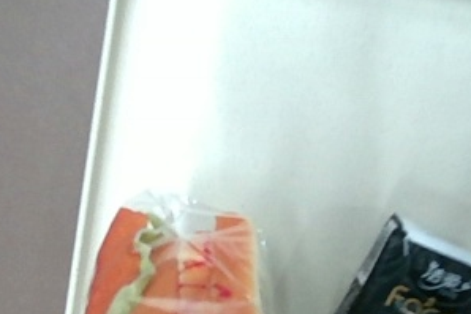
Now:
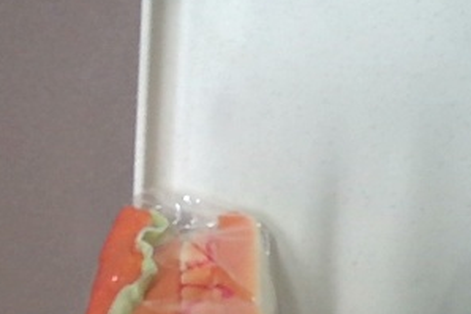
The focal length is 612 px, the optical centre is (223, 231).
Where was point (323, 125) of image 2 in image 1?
[230, 106]
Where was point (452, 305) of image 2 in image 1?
[306, 242]
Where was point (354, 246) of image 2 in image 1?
[243, 195]
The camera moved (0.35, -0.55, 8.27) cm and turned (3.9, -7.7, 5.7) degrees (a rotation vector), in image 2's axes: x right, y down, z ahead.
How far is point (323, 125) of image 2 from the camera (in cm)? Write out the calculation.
Match in image 1: (230, 106)
Lens distortion: small
Corrected for the turn = (230, 106) rotated by (-3.9, 7.7, -5.7) degrees = (302, 144)
Shift in x = 302 - 323 = -21 px
Pixels from centre = 302 - 223 = 79 px
Depth = (focal length * move right - pixels from centre * move ahead) / shift = (612 * 0.35 - 79 * 8.27) / (-21) = (214.2 - 653.33) / (-21) = -439.13 / (-21) = 20.9 cm
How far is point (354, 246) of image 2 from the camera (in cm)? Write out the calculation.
Match in image 1: (243, 195)
Lens distortion: small
Corrected for the turn = (243, 195) rotated by (-3.9, 7.7, -5.7) degrees = (324, 231)
Shift in x = 324 - 354 = -30 px
Pixels from centre = 324 - 223 = 101 px
Depth = (focal length * move right - pixels from centre * move ahead) / shift = (612 * 0.35 - 101 * 8.27) / (-30) = (214.2 - 835.27) / (-30) = -621.07 / (-30) = 20.7 cm
